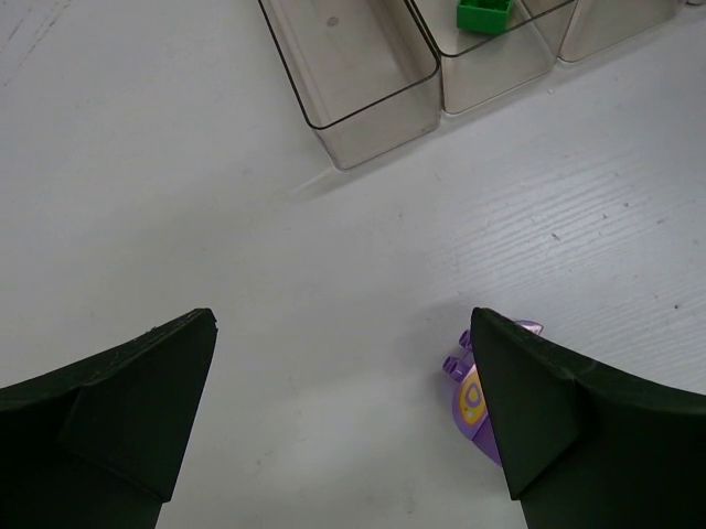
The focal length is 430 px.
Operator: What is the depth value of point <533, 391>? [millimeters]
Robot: 99 mm
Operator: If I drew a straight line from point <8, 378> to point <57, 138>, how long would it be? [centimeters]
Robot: 19.1 cm
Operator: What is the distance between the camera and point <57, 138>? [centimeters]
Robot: 34.7 cm
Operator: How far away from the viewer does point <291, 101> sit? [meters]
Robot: 0.307 m
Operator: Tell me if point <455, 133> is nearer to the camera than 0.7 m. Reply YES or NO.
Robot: YES
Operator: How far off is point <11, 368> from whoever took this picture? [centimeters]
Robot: 31.8 cm
